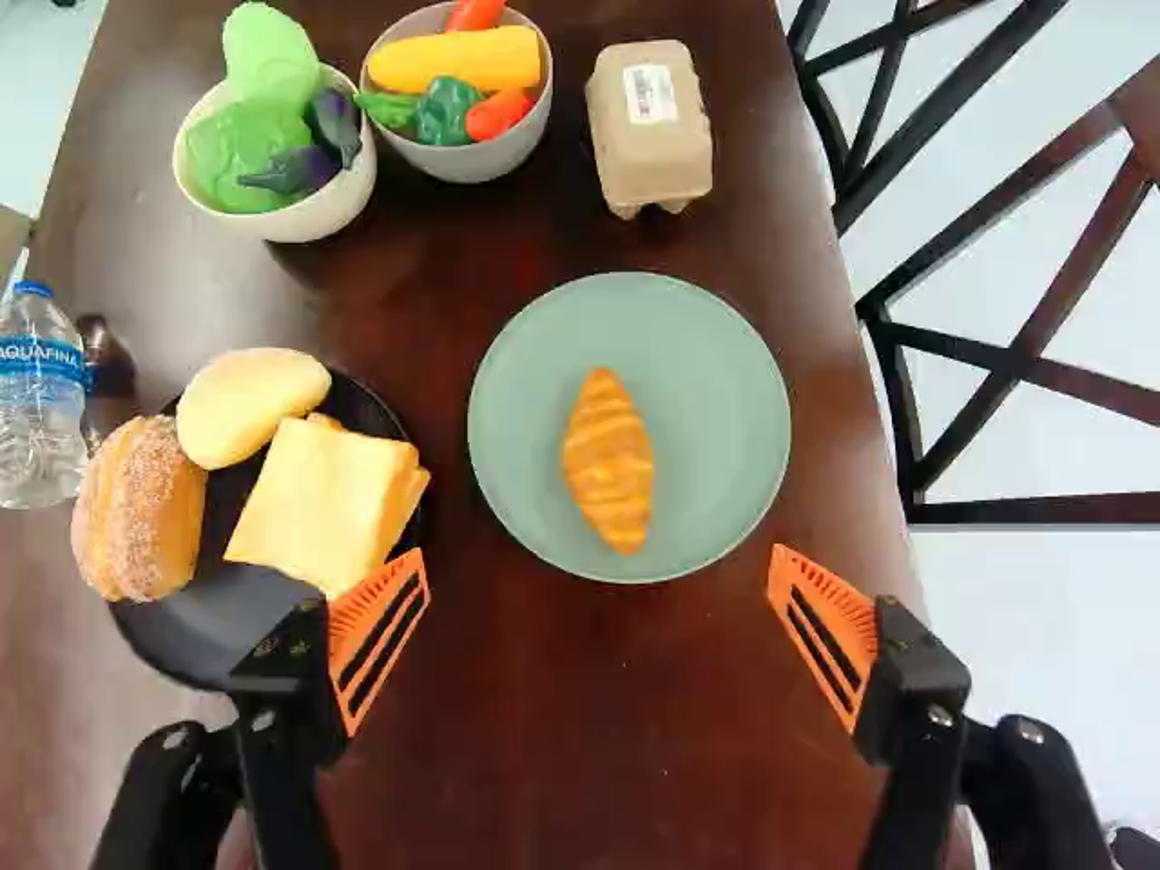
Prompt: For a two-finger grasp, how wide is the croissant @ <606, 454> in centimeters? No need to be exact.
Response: 7 centimetres

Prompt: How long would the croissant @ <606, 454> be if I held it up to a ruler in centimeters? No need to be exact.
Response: 14 centimetres

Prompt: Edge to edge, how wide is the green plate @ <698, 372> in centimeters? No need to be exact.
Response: 25 centimetres

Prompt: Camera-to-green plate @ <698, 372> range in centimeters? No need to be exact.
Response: 36 centimetres

